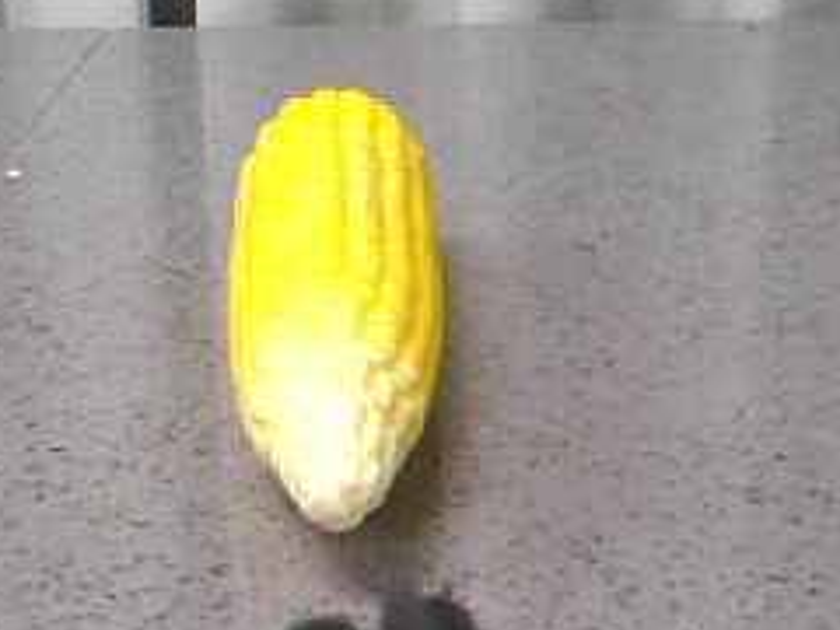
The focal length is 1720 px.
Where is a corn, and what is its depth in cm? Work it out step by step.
Pixel: (334, 274)
Edge pixels: (232, 309), (442, 309)
Apparent span = 442 − 232 = 210 px
Actual span ≈ 4.4 cm
Depth = focal length × actual span ÷ apparent span = 1720 × 4.4 ÷ 210 = 36.0 cm
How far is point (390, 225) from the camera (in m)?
0.381
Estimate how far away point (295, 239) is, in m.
0.369
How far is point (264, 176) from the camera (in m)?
0.417
